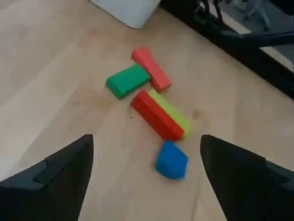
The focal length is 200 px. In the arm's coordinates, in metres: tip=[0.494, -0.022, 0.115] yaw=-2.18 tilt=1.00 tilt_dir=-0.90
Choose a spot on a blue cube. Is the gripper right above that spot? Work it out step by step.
Blue cube: pixel (171, 161)
Where the gripper would land: (92, 189)
Offset right in the image ≈ 0.083 m
Offset up in the image ≈ 0.035 m
Image right, in the arm's axes = (cos(yaw), sin(yaw)) = (cos(-2.18), sin(-2.18)) = (-0.572, -0.820)
Image up, in the arm's axes = (-sin(yaw), cos(yaw)) = (0.820, -0.572)
Move = offset right × image right + offset up × image up = 0.083 × (-0.572, -0.820) + 0.035 × (0.820, -0.572) = (-0.019, -0.088) m
New position = tip + move = (0.494, -0.022) + (-0.019, -0.088) = (0.475, -0.110) m
Length of the move = √((-0.019)² + (-0.088)²) = 0.090 m
Lined up (within 0.02 m)? 0.090 ≥ 0.02, so no
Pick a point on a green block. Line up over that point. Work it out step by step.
Green block: pixel (126, 81)
Where the gripper would land: (92, 189)
Offset right in the image ≈ 0.028 m
Offset up in the image ≈ 0.137 m
Image right, in the arm's axes = (cos(yaw), sin(yaw)) = (cos(-2.18), sin(-2.18)) = (-0.572, -0.820)
Image up, in the arm's axes = (-sin(yaw), cos(yaw)) = (0.820, -0.572)
Move = offset right × image right + offset up × image up = 0.028 × (-0.572, -0.820) + 0.137 × (0.820, -0.572) = (0.096, -0.101) m
New position = tip + move = (0.494, -0.022) + (0.096, -0.101) = (0.590, -0.123) m
Length of the move = √(0.096² + (-0.101)²) = 0.139 m
Lined up before the move (within 0.02 m)? 0.139 ≥ 0.02, so no
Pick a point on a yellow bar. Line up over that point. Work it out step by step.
Yellow bar: pixel (174, 113)
Where the gripper would land: (92, 189)
Offset right in the image ≈ 0.095 m
Offset up in the image ≈ 0.100 m
Image right, in the arm's axes = (cos(yaw), sin(yaw)) = (cos(-2.18), sin(-2.18)) = (-0.572, -0.820)
Image up, in the arm's axes = (-sin(yaw), cos(yaw)) = (0.820, -0.572)
Move = offset right × image right + offset up × image up = 0.095 × (-0.572, -0.820) + 0.100 × (0.820, -0.572) = (0.028, -0.135) m
New position = tip + move = (0.494, -0.022) + (0.028, -0.135) = (0.522, -0.157) m
Length of the move = √(0.028² + (-0.135)²) = 0.138 m
Lined up before the move (within 0.02 m)? 0.138 ≥ 0.02, so no
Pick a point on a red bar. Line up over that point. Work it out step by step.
Red bar: pixel (155, 115)
Where the gripper would land: (92, 189)
Offset right in the image ≈ 0.065 m
Offset up in the image ≈ 0.089 m
Image right, in the arm's axes = (cos(yaw), sin(yaw)) = (cos(-2.18), sin(-2.18)) = (-0.572, -0.820)
Image up, in the arm's axes = (-sin(yaw), cos(yaw)) = (0.820, -0.572)
Move = offset right × image right + offset up × image up = 0.065 × (-0.572, -0.820) + 0.089 × (0.820, -0.572) = (0.036, -0.104) m
New position = tip + move = (0.494, -0.022) + (0.036, -0.104) = (0.530, -0.126) m
Length of the move = √(0.036² + (-0.104)²) = 0.110 m
Lined up before the move (within 0.02 m)? 0.110 ≥ 0.02, so no
